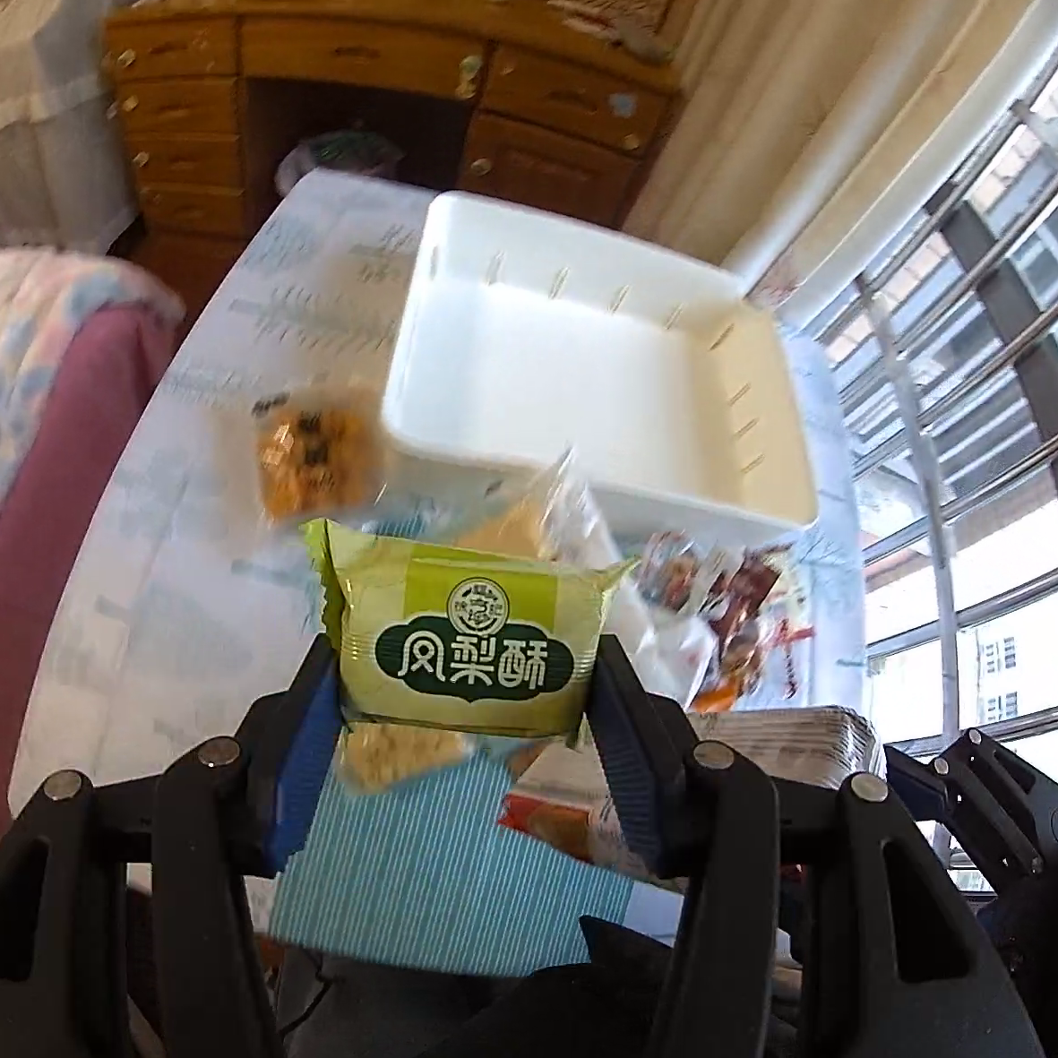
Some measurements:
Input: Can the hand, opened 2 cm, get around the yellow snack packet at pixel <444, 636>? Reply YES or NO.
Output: NO
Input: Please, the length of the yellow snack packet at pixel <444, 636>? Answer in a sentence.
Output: The object referred to as the yellow snack packet at pixel <444, 636> is roughly 5.6 cm long.
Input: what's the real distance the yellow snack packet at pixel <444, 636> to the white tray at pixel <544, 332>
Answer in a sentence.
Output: The white tray at pixel <544, 332> lies at a distance from the yellow snack packet at pixel <444, 636> of about 41.5 cm.
